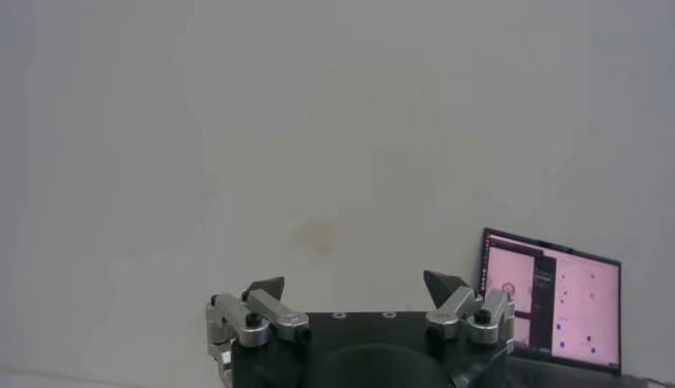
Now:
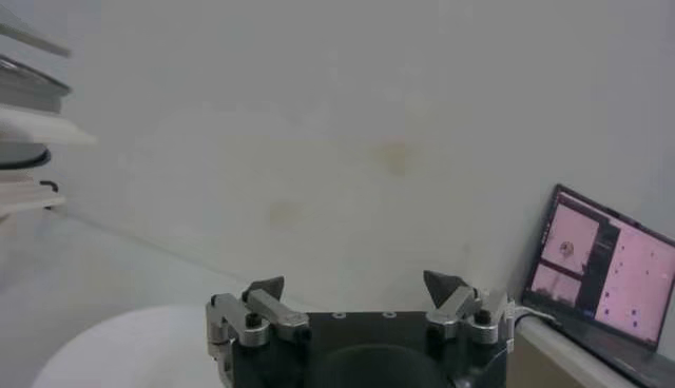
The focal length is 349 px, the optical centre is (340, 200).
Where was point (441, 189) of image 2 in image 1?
[371, 257]
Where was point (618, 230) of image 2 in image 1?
[554, 260]
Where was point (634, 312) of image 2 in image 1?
[589, 338]
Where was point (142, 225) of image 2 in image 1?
[67, 357]
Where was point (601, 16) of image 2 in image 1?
[486, 70]
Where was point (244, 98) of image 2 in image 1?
[157, 209]
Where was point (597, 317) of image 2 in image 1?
[554, 352]
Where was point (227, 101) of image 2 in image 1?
[140, 216]
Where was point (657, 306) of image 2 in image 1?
[610, 327]
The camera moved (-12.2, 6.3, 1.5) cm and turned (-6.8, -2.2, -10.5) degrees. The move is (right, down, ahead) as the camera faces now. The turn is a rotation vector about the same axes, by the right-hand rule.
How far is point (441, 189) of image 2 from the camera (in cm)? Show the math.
Match in image 1: (371, 257)
Lens distortion: small
Corrected for the turn = (371, 257) rotated by (6.8, 2.2, 10.5) degrees = (377, 221)
Shift in x = 377 - 441 = -64 px
Pixels from centre = 377 - 340 = 37 px
Depth = (focal length * move right - pixels from centre * move ahead) / shift = (349 * (-12.2) - 37 * 1.5) / (-64) = (-4257.8 - 55.5) / (-64) = -4313.3 / (-64) = 67.4 cm
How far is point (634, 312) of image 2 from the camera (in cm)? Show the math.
Match in image 1: (589, 338)
Lens distortion: small
Corrected for the turn = (589, 338) rotated by (6.8, 2.2, 10.5) degrees = (572, 338)
Shift in x = 572 - 634 = -62 px
Pixels from centre = 572 - 340 = 232 px
Depth = (focal length * move right - pixels from centre * move ahead) / shift = (349 * (-12.2) - 232 * 1.5) / (-62) = (-4257.8 - 348) / (-62) = -4605.8 / (-62) = 74.3 cm
